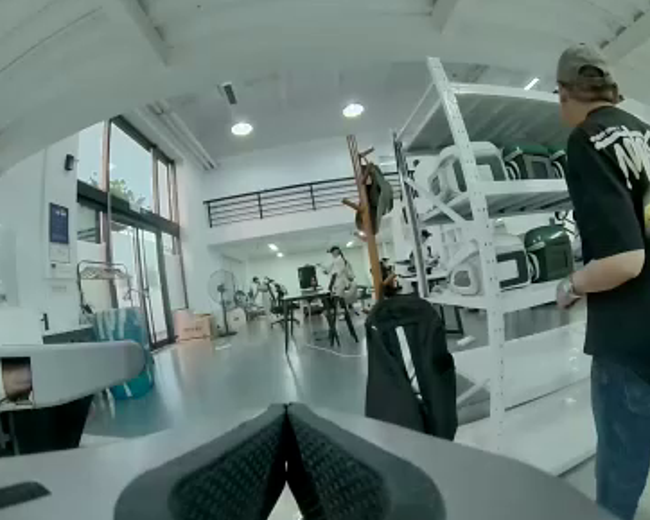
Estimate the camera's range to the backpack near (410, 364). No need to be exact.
88 cm.
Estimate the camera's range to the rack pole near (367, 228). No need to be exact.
99 cm.
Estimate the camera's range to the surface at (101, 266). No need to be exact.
305 cm.
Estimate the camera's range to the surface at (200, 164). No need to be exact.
569 cm.
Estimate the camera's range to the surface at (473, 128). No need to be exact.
130 cm.
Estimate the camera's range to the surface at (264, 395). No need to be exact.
222 cm.
